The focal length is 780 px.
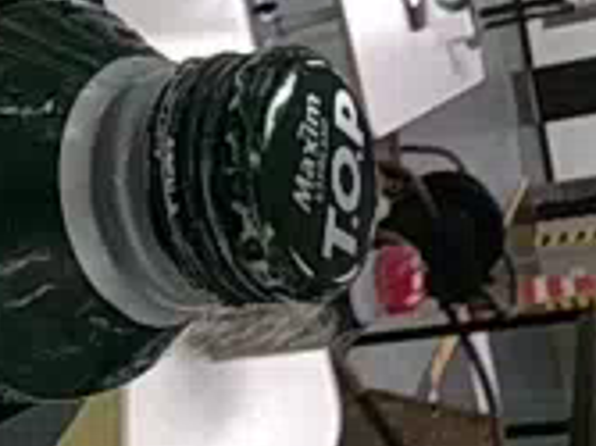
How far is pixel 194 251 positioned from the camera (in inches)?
4.55

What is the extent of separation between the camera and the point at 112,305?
125 mm

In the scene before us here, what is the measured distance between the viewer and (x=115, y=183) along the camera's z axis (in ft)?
0.39

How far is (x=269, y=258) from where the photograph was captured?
0.373 ft

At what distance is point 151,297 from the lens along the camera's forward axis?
0.410ft

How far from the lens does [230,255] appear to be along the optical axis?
0.11m
